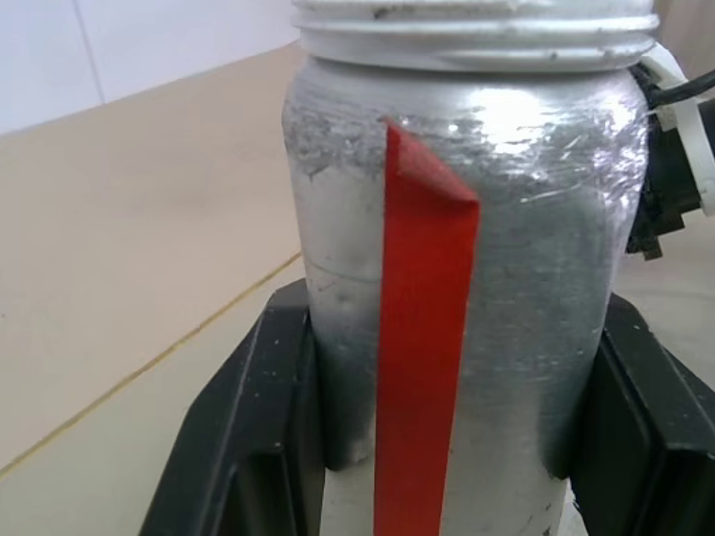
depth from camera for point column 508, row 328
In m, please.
Point column 508, row 328 lies at roughly 0.061 metres from the camera.
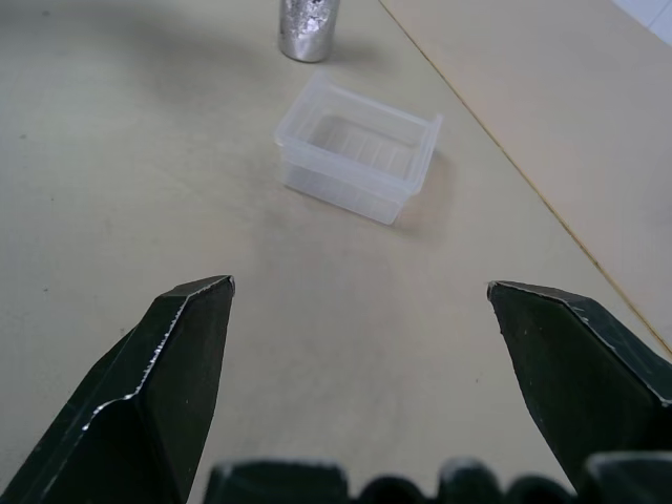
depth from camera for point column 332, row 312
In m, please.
Point column 332, row 312 lies at roughly 0.242 metres from the camera.
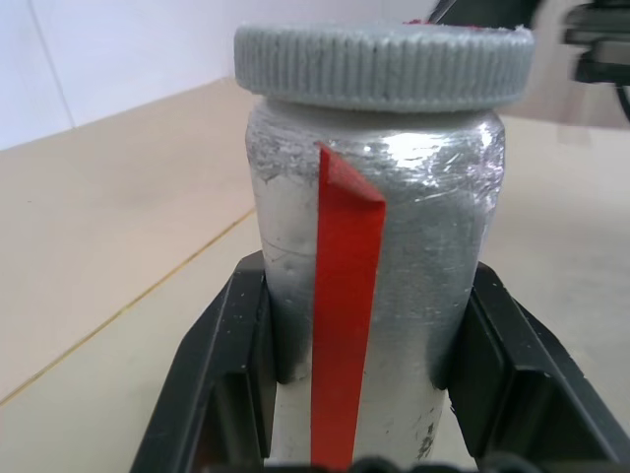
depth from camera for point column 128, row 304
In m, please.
Point column 128, row 304 lies at roughly 0.292 metres from the camera.
